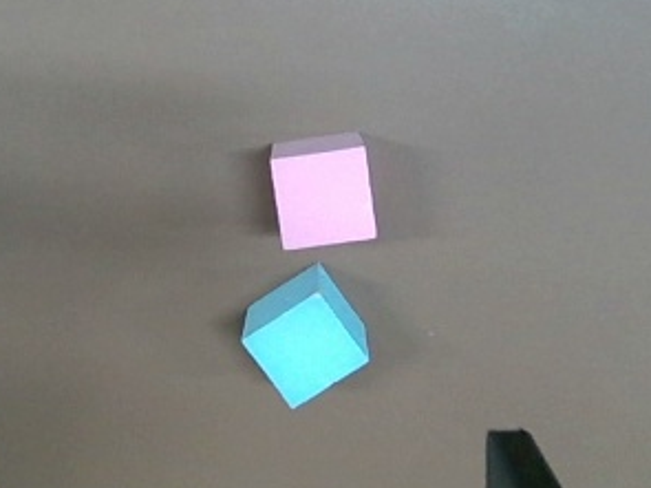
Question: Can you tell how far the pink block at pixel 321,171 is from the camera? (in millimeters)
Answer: 530 millimeters

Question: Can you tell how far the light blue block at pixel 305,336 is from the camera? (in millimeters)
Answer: 553 millimeters

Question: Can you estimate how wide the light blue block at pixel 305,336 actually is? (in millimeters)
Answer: 70 millimeters

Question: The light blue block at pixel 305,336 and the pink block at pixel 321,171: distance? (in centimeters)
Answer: 11.1 centimeters

